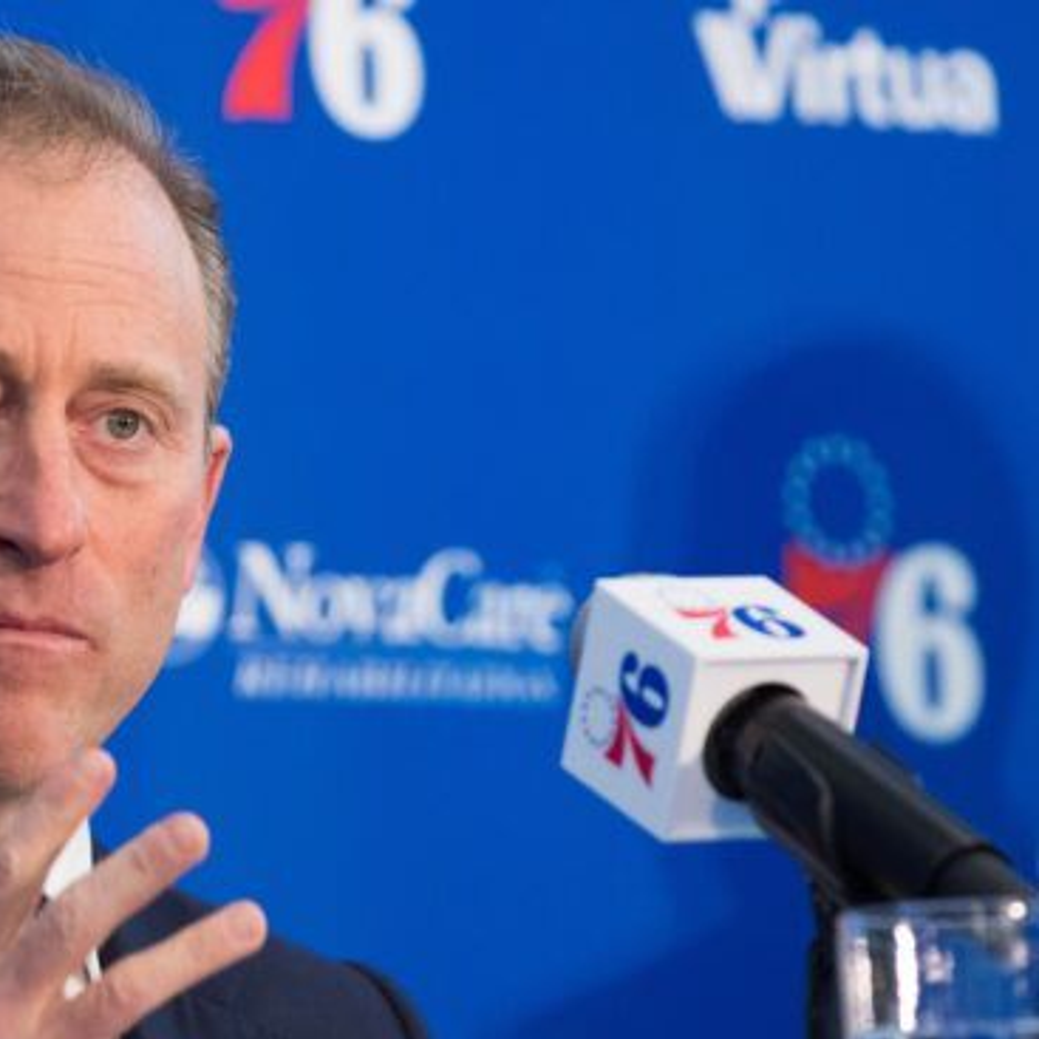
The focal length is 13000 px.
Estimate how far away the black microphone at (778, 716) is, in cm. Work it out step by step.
Edge pixels: (565, 721), (1032, 890)
Real size across the view ≈ 15.2 cm
Size in pixels = √((1032 - 565)² + (890 - 721)²) = 497 px
Distance from the camera = focal length × real size / size in pixels = 13000 × 15.2 / 497 = 397.6 cm
